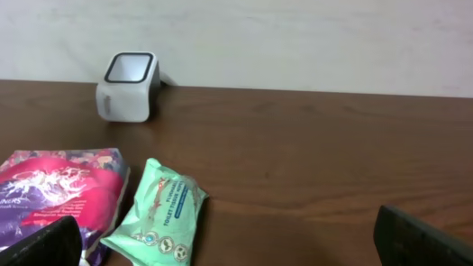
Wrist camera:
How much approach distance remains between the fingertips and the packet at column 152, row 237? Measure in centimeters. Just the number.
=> 11.3
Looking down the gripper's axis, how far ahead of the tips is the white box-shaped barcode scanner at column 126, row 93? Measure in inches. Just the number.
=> 14.5
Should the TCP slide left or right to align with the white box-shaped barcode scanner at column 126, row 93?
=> left
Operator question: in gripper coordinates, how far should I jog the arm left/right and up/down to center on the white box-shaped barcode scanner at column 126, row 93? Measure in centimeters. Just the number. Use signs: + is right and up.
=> [-15.1, -6.5]
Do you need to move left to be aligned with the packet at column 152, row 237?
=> Yes.
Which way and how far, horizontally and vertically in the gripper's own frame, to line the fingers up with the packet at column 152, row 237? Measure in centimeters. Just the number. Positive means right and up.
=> [-5.8, -11.1]
